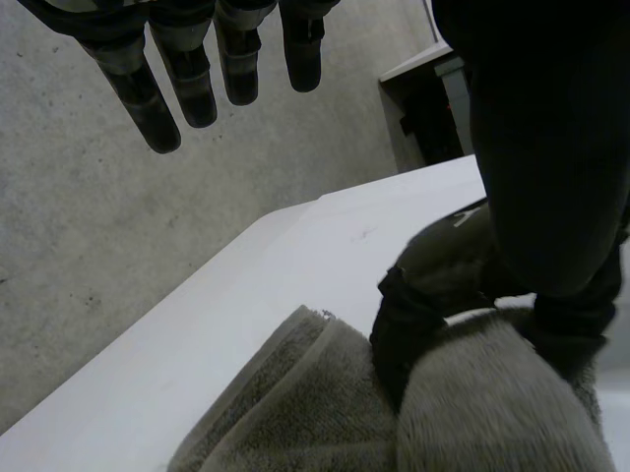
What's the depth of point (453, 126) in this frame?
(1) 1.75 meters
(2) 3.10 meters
1
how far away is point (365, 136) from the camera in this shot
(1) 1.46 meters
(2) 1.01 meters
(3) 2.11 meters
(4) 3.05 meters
1
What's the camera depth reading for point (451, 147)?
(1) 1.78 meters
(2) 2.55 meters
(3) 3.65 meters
1
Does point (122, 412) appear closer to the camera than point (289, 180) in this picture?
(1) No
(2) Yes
2
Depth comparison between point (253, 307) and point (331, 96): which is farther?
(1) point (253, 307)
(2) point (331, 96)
2
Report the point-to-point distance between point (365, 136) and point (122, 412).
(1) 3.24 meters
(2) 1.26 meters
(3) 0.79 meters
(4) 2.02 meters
2
